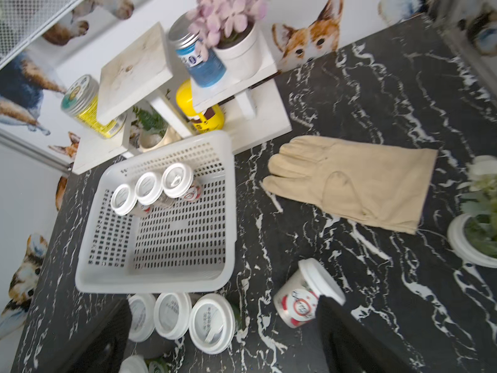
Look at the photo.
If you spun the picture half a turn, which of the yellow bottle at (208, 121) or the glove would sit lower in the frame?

The yellow bottle.

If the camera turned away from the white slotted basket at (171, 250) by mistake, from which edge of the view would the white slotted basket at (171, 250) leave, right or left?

Left.

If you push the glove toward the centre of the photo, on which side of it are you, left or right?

Right.

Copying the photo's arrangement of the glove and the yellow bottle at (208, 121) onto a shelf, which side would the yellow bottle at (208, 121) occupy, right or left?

Left.

